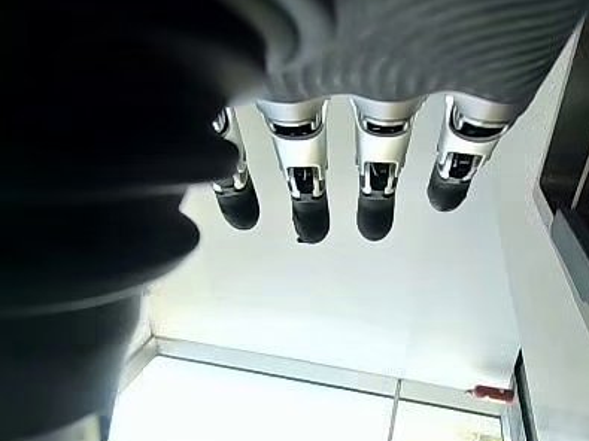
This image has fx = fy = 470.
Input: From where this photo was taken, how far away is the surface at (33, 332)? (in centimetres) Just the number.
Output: 5.4
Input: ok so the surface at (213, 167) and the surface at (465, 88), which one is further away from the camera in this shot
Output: surface at (465, 88)
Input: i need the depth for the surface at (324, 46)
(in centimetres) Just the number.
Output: 8.6
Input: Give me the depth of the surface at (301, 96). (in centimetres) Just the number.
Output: 10.4
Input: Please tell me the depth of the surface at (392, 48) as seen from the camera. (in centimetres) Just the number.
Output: 8.7
